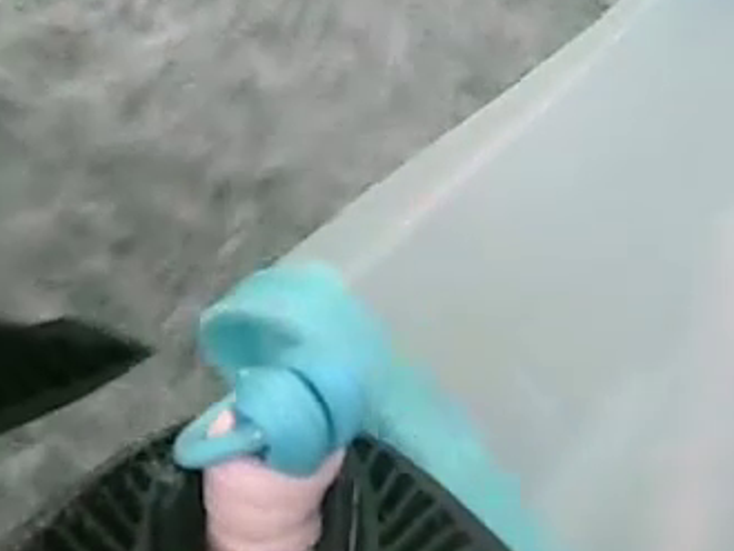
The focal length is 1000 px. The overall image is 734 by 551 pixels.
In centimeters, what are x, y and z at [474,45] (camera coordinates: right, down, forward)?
(2.7, -5.8, 25.6)

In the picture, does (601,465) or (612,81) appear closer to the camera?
(601,465)

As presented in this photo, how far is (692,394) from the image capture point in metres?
0.230

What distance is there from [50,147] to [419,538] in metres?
0.149

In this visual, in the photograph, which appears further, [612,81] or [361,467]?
[612,81]

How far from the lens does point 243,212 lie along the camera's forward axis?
0.755 ft

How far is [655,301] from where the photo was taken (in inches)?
9.21

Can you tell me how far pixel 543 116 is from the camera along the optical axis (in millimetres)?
248

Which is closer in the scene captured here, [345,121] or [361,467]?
[361,467]

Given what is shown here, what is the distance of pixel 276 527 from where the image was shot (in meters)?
0.127

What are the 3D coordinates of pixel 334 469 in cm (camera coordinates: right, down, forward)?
(-0.4, 2.5, 12.9)

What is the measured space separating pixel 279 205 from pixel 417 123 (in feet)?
0.134

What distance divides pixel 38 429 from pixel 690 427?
143 mm

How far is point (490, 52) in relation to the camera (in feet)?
0.839

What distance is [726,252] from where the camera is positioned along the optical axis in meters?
0.244

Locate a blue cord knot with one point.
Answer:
(290, 396)

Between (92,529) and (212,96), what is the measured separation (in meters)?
0.147

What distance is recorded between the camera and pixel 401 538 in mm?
111
